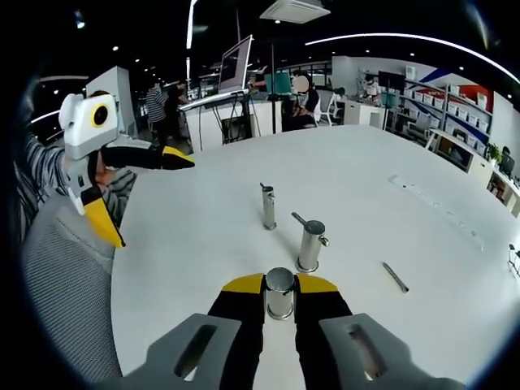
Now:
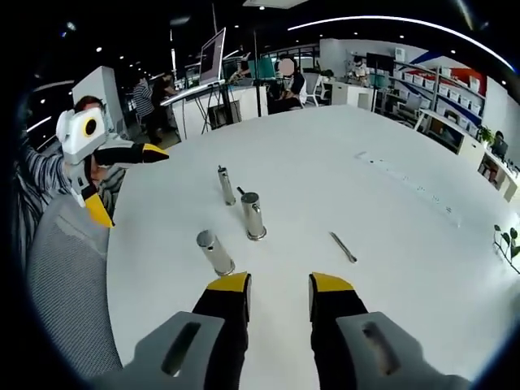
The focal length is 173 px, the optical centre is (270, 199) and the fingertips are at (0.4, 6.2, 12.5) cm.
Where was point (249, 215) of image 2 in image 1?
[309, 247]
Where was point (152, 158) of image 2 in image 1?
[172, 164]
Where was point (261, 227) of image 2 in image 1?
[315, 260]
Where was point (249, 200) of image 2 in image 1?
[315, 230]
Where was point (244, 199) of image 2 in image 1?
[309, 229]
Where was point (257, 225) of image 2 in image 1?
[312, 258]
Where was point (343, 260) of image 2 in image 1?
[395, 290]
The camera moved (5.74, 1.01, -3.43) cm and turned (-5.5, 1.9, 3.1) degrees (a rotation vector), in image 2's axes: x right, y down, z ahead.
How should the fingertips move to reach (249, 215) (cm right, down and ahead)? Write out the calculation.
In image 1: (309, 247)
Lens distortion: small
With the camera's turn undone = (309, 247) rotated by (5.5, -1.9, -3.1) degrees = (304, 227)
Disparity in x = 304 - 249 = 55 px
Pixels from centre = 304 - 270 = 34 px
Depth = (focal length × move right - pixels from centre × move ahead) / disparity = (173 × 5.74 - 34 × (-3.43)) / 55 = (993.02 - (-116.62)) / 55 = 1109.64 / 55 = 20.2 cm
Right of the camera = (x - centre x) × depth / focal length = (249 - 270) × 20.2 / 173 = -2.5 cm
Down from the camera = (y - centre y) × depth / focal length = (215 - 199) × 20.2 / 173 = 1.9 cm
From the fingertips = (right, down, depth) - fingertips = (-2.5, 1.9, 20.2) - (0.4, 6.2, 12.5) = (-2.9, -4.3, 7.7) cm
Between the fingers? no
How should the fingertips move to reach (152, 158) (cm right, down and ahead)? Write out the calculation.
In image 1: (172, 164)
Lens distortion: too large to triangulate
Depth by eye ≈ 22.8 cm
Right of the camera ≈ -19.3 cm
Down from the camera ≈ -6.8 cm
From the fingertips = (right, down, depth) - fingertips = (-19.3, -6.8, 22.8) - (0.4, 6.2, 12.5) = (-19.7, -13.0, 10.3) cm
Between the fingers? no
